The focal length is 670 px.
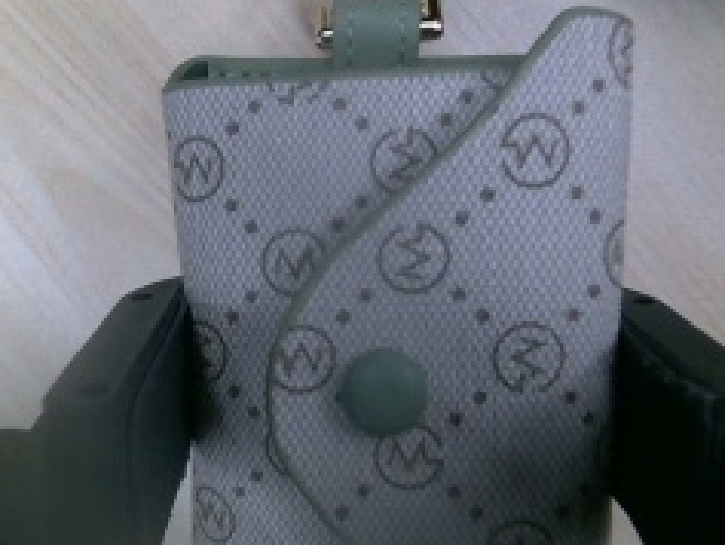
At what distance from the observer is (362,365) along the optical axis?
0.078 metres

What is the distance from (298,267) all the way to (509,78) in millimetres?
32

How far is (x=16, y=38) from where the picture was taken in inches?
5.23

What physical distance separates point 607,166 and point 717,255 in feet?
0.258

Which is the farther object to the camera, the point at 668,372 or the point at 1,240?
the point at 1,240

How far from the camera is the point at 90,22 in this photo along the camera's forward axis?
132 mm

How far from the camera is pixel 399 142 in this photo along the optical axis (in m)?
0.077

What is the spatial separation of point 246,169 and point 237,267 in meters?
0.012

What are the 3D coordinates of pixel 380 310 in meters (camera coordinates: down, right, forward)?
(0.004, 0.002, 0.077)

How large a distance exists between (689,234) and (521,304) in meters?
0.080

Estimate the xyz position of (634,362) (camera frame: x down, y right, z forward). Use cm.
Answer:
(1.1, 3.2, 8.1)

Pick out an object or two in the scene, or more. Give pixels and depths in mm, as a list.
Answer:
- grey patterned key pouch [396, 270]: 77 mm

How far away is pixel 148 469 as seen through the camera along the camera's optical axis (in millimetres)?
72

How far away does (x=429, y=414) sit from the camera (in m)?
0.079

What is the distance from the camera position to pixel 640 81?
133 mm

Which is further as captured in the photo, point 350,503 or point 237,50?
point 237,50

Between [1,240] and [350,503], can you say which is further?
[1,240]

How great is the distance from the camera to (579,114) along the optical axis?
75 mm
